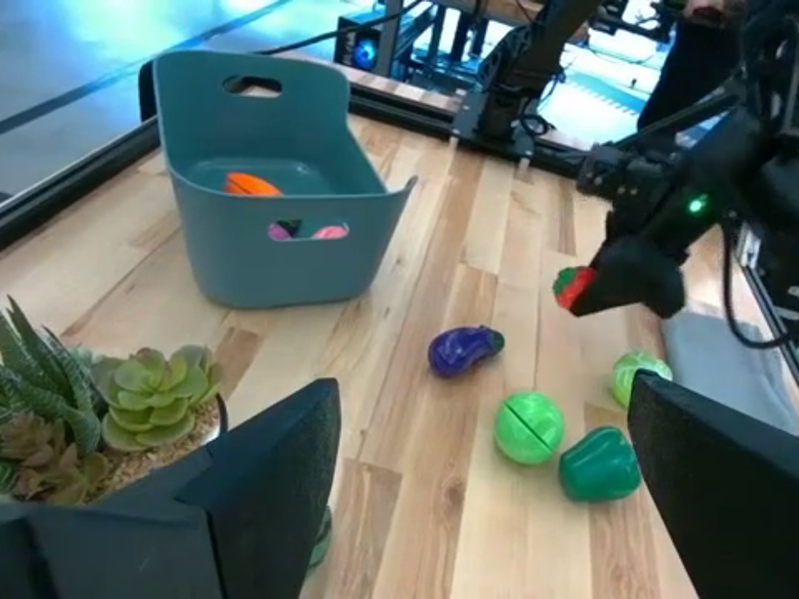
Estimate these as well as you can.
1. To point the jaws dead-on at the round lime-green toy at pixel (528, 426), how much should they move horizontally and vertically in the gripper's frame? (in centimetres) Count right and up as positive.
[5.6, -15.0]
2. What's the left-right separation from the fingertips to the dark green toy pepper? (in centimetres) Use signs: + is right.
10.3
3. how far in front of the tool tip is the dark green toy pepper, along the approach
(in centimetres)
21.2
4. Is the dark green toy pepper higher or lower than the gripper's aim point in the wrist camera, and by what distance? (in centimetres) Positive means up.
-17.1
5. how far till the fingertips are even with the round lime-green toy at pixel (528, 426)
(in centimetres)
22.4
